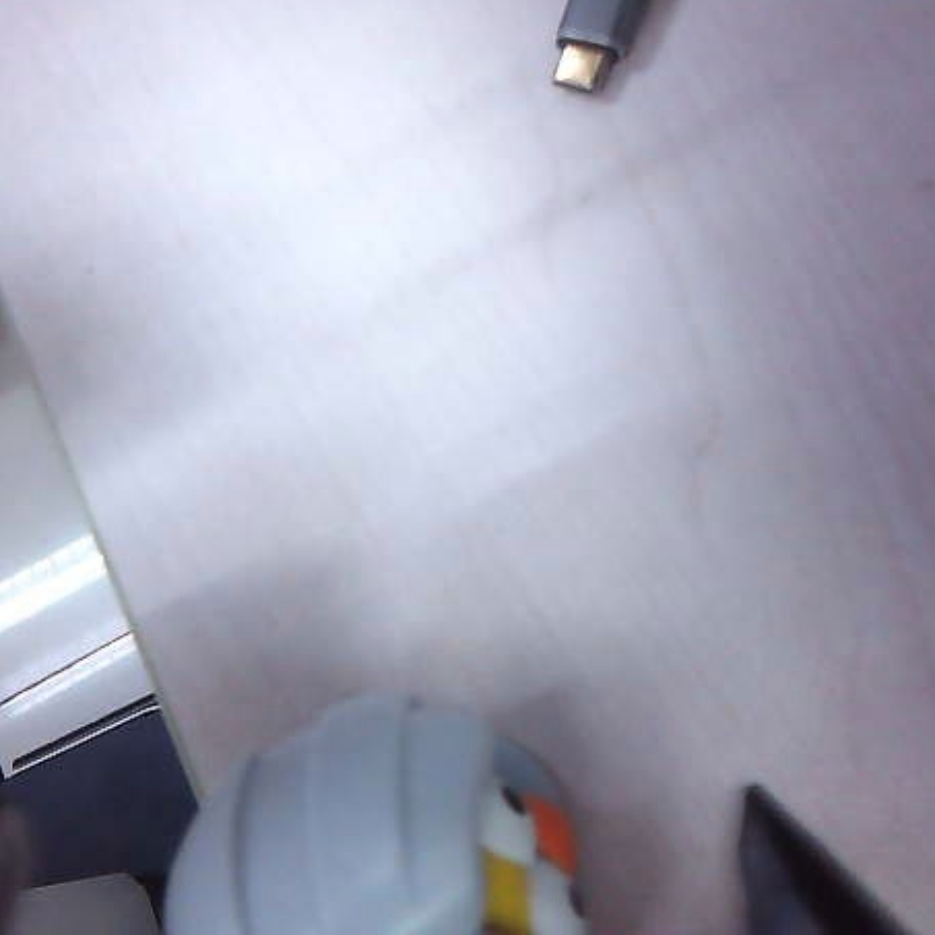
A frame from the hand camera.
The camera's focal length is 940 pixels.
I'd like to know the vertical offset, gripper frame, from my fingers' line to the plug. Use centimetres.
up 5.8
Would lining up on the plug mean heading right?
yep
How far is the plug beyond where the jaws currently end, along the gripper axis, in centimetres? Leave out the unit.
10.9
